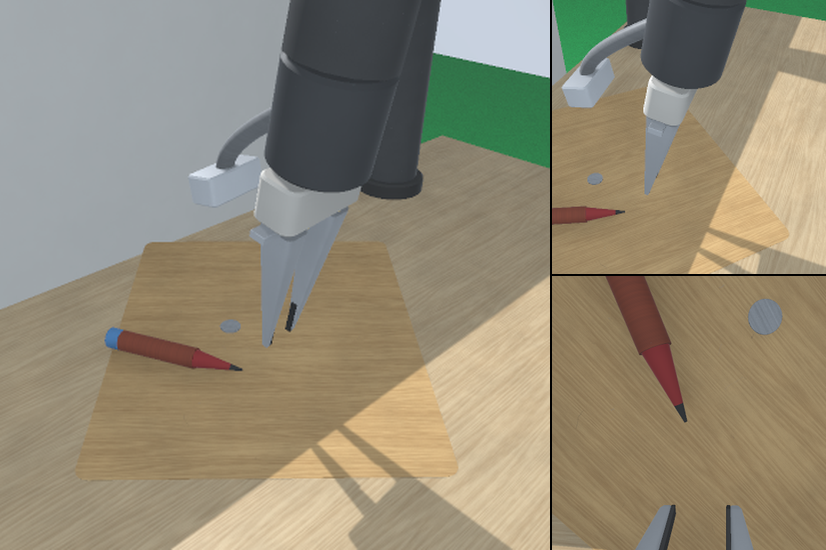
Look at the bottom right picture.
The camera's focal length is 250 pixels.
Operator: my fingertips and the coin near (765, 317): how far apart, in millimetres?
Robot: 108
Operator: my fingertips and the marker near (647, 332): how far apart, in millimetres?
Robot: 90
